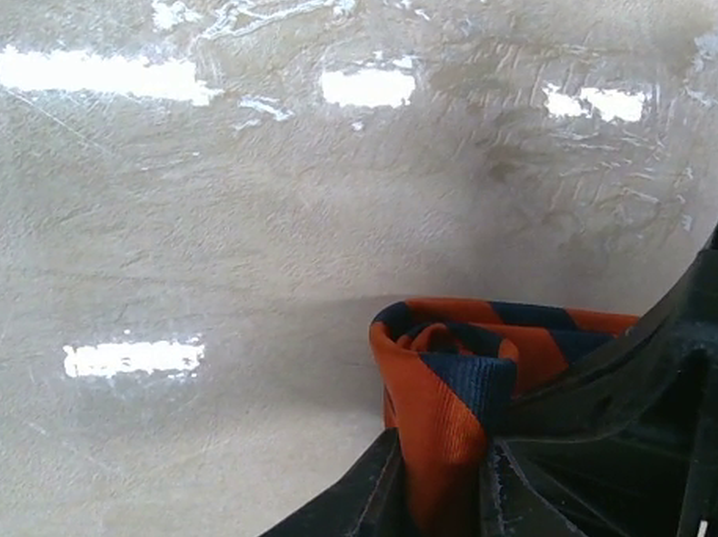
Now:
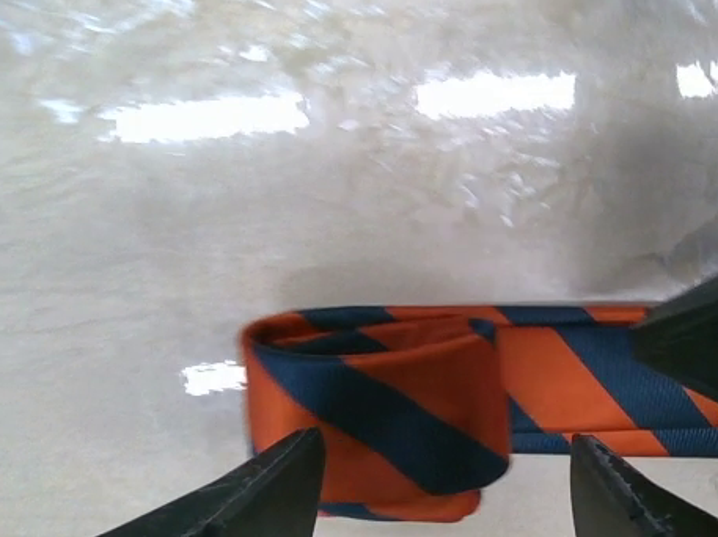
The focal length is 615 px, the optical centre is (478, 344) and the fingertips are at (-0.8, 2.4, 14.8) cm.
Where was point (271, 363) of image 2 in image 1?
[435, 358]
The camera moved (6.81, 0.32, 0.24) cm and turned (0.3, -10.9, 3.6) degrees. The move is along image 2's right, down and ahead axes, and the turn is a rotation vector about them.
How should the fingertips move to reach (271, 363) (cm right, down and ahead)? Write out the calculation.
In image 1: (435, 358)
Lens distortion: small
Corrected for the turn = (435, 358) rotated by (-0.3, 10.9, -3.6) degrees = (553, 360)
Disparity in x = 553 − 271 = 282 px
Pixels from centre = 553 − 478 = 75 px
Depth = (focal length × move right − pixels from centre × move ahead) / disparity = (615 × 6.81 − 75 × 0.24) / 282 = (4188.15 − 18) / 282 = 4170.15 / 282 = 14.8 cm
Right of the camera = (x − centre x) × depth / focal length = (271 − 478) × 14.8 / 615 = -5.0 cm
Down from the camera = (y − centre y) × depth / focal length = (363 − 344) × 14.8 / 615 = 0.5 cm
Offset = (right, down, depth) − fingertips = (-5.0, 0.5, 14.8) − (-0.8, 2.4, 14.8) = (-4.2, -1.9, 0.0) cm
Is that point where the fingertips would close? maybe
